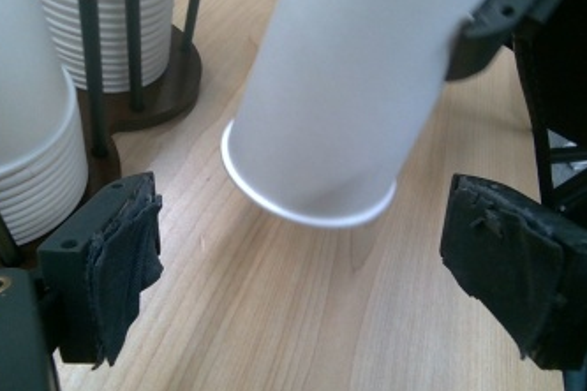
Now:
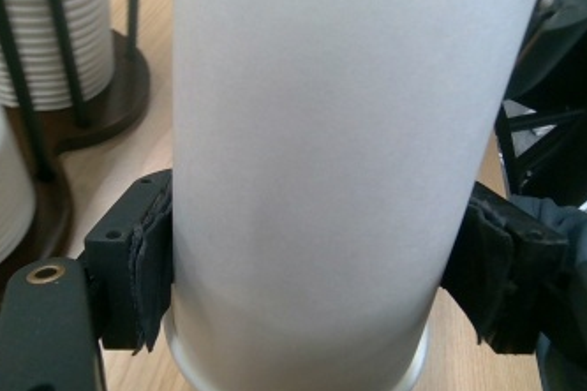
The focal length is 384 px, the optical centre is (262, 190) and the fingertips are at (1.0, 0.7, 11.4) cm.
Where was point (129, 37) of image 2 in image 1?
[185, 33]
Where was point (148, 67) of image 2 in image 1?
[201, 61]
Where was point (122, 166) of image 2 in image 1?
[169, 151]
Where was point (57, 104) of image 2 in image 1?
[119, 87]
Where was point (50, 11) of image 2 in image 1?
out of view
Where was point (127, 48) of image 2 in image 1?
[183, 42]
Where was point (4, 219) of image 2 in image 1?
[64, 186]
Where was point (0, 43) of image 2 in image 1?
[82, 30]
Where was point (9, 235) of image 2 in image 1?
[66, 201]
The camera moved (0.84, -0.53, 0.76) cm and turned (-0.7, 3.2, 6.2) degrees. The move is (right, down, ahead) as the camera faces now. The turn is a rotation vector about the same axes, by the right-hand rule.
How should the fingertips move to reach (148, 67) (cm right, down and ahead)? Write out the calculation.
In image 1: (201, 61)
Lens distortion: small
Without the rotation = (201, 61) rotated by (0.7, -3.2, -6.2) degrees = (164, 63)
Disparity in x = 164 − 148 = 16 px
Pixels from centre = 164 − 262 = -98 px
Depth = (focal length × move right − pixels from centre × move ahead) ÷ disparity = (384 × 0.84 − (-98) × 0.76) ÷ 16 = (322.56 − (-74.48)) ÷ 16 = 397.04 ÷ 16 = 24.8 cm
Right of the camera = (x − centre x) × depth ÷ focal length = (148 − 262) × 24.8 ÷ 384 = -7.4 cm
Down from the camera = (y − centre y) × depth ÷ focal length = (67 − 190) × 24.8 ÷ 384 = -7.9 cm
Offset = (right, down, depth) − fingertips = (-7.4, -7.9, 24.8) − (1.0, 0.7, 11.4) = (-8.4, -8.6, 13.4) cm
If I closed now, would that point be between the fingertips? no
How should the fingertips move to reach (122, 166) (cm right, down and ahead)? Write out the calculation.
In image 1: (169, 151)
Lens distortion: small
Without the rotation = (169, 151) rotated by (0.7, -3.2, -6.2) degrees = (142, 157)
Disparity in x = 142 − 122 = 20 px
Pixels from centre = 142 − 262 = -120 px
Depth = (focal length × move right − pixels from centre × move ahead) ÷ disparity = (384 × 0.84 − (-120) × 0.76) ÷ 20 = (322.56 − (-91.2)) ÷ 20 = 413.76 ÷ 20 = 20.7 cm
Right of the camera = (x − centre x) × depth ÷ focal length = (122 − 262) × 20.7 ÷ 384 = -7.5 cm
Down from the camera = (y − centre y) × depth ÷ focal length = (166 − 190) × 20.7 ÷ 384 = -1.3 cm
Offset = (right, down, depth) − fingertips = (-7.5, -1.3, 20.7) − (1.0, 0.7, 11.4) = (-8.5, -2.0, 9.3) cm
If I closed now, would that point be between the fingertips? no
